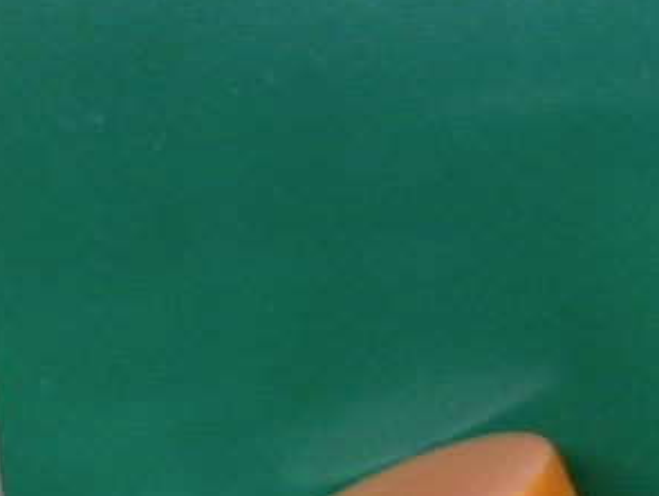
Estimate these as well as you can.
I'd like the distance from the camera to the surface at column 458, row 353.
14.5 cm.
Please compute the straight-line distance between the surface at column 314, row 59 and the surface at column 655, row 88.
4.6 cm.
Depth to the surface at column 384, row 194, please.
14.4 cm.
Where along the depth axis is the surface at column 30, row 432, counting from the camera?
15.8 cm.
